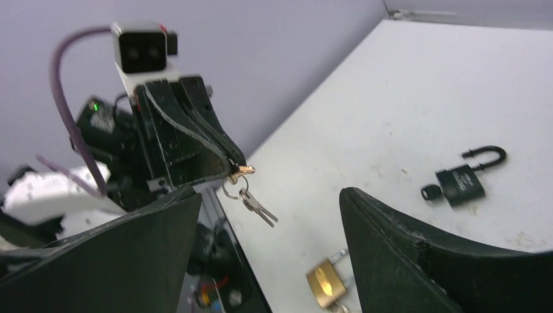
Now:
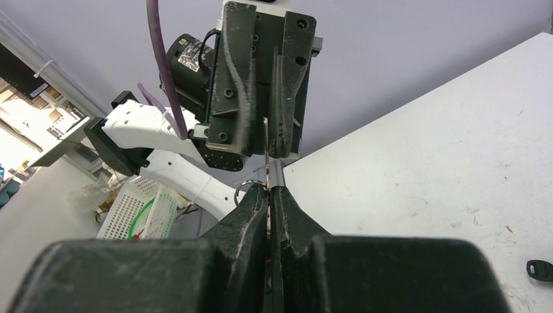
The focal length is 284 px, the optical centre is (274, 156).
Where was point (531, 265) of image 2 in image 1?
[423, 191]
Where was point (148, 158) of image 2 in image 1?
[61, 223]
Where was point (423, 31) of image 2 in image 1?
[296, 38]
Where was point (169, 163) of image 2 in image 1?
[87, 220]
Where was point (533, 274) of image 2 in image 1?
[427, 197]
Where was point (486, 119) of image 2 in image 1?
[365, 93]
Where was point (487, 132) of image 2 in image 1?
[368, 103]
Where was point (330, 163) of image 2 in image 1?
[256, 172]
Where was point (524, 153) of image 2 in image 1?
[397, 110]
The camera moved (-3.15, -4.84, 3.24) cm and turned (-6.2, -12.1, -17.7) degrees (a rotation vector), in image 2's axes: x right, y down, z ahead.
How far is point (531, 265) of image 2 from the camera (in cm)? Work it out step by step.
Match in image 1: (423, 191)
Lens distortion: small
With the camera's turn undone = (423, 191) rotated by (6.2, 12.1, 17.7) degrees = (489, 222)
Shift in y = 222 − 265 = -43 px
Pixels from centre = 222 − 156 = 66 px
Depth = (focal length × move down − pixels from centre × move ahead) / shift = (284 × (-4.84) − 66 × 3.24) / (-43) = (-1374.56 − 213.84) / (-43) = -1588.4 / (-43) = 36.9 cm
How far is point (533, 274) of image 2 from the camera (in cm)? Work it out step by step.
Match in image 1: (427, 197)
Lens distortion: small
With the camera's turn undone = (427, 197) rotated by (6.2, 12.1, 17.7) degrees = (492, 230)
Shift in y = 230 − 274 = -44 px
Pixels from centre = 230 − 156 = 74 px
Depth = (focal length × move down − pixels from centre × move ahead) / shift = (284 × (-4.84) − 74 × 3.24) / (-44) = (-1374.56 − 239.76) / (-44) = -1614.32 / (-44) = 36.7 cm
